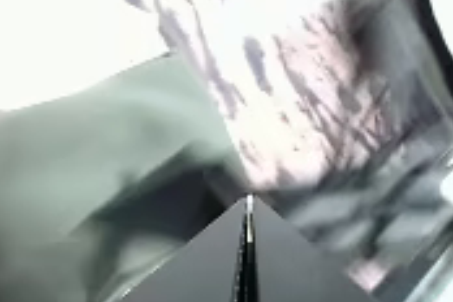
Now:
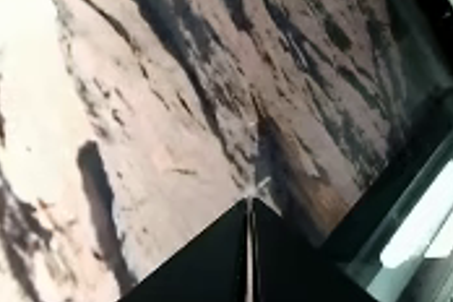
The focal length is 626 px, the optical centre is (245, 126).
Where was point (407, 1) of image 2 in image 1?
[433, 82]
